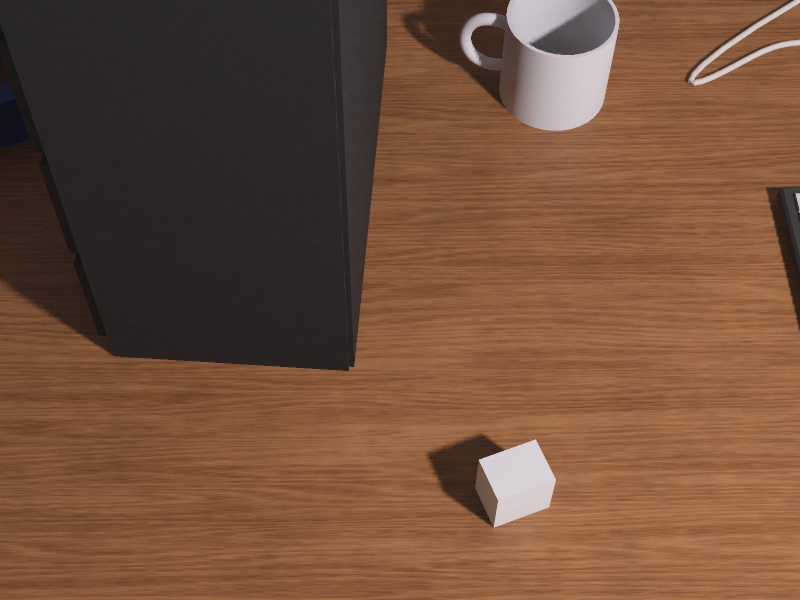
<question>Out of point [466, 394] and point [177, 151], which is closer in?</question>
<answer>Point [177, 151] is nearer the lens.</answer>
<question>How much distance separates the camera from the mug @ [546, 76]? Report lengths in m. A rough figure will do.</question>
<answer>About 1.00 metres.</answer>
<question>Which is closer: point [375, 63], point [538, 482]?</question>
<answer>Point [538, 482] is the nearer one.</answer>
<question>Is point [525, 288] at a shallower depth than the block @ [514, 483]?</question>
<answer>No</answer>
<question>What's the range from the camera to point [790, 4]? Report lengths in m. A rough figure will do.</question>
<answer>About 1.13 metres from the camera.</answer>
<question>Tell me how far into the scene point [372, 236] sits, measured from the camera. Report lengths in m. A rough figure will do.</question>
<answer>That's 0.99 metres.</answer>
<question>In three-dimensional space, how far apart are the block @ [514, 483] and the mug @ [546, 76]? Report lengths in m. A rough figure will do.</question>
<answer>The distance is about 0.34 metres.</answer>
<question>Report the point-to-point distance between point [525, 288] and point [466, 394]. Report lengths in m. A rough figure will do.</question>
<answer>About 0.10 metres apart.</answer>
